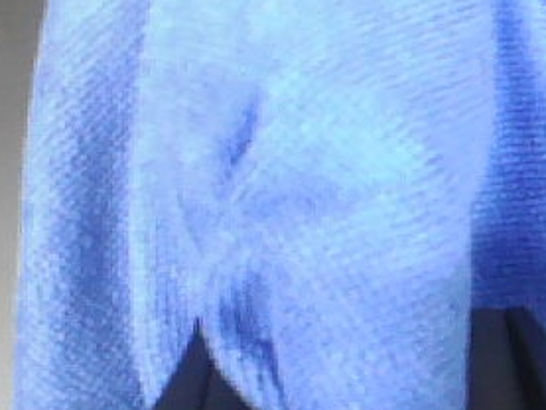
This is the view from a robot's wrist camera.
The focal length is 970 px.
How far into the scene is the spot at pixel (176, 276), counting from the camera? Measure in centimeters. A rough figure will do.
14 centimeters

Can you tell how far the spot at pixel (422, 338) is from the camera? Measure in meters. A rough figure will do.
0.09 meters

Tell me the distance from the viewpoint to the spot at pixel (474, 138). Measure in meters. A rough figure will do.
0.12 meters

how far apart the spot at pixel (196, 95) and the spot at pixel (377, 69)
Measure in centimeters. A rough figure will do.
3 centimeters

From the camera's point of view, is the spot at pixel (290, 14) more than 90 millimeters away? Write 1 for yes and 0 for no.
1

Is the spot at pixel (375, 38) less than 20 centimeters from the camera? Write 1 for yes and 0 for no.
1

